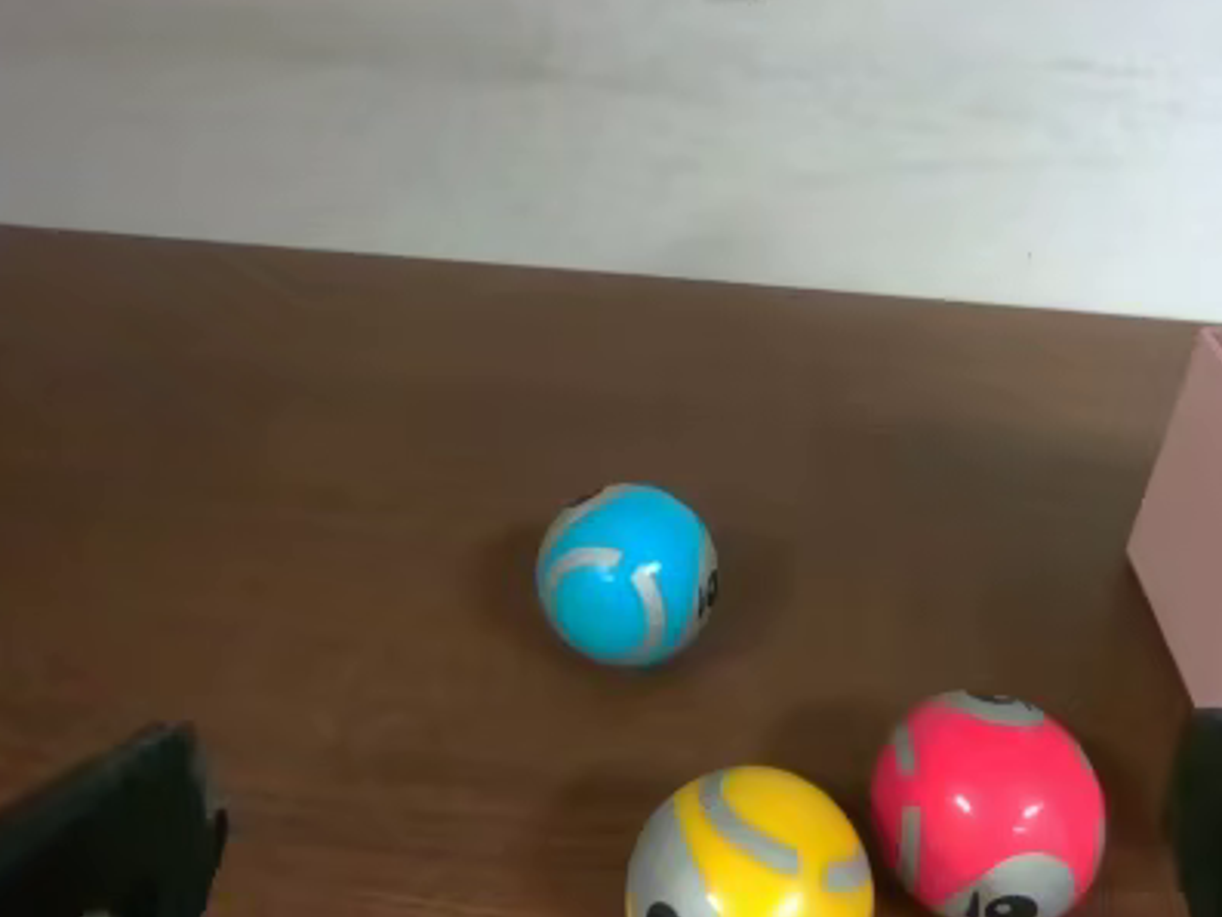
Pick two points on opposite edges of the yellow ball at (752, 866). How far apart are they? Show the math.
True size ≈ 5.6 cm
Edges: (629, 866), (866, 866)
Apparent size = 866 - 629 = 237 px
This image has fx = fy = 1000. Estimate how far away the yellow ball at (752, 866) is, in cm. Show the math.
Distance = focal length * true size / apparent size = 1000 * 5.6 / 237 = 23.6 cm
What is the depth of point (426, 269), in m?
0.642
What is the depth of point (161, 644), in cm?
34.5
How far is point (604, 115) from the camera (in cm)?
59.8
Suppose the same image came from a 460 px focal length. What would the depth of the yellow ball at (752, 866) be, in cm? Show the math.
Distance = focal length * true size / apparent size = 460 * 5.6 / 237 = 10.9 cm
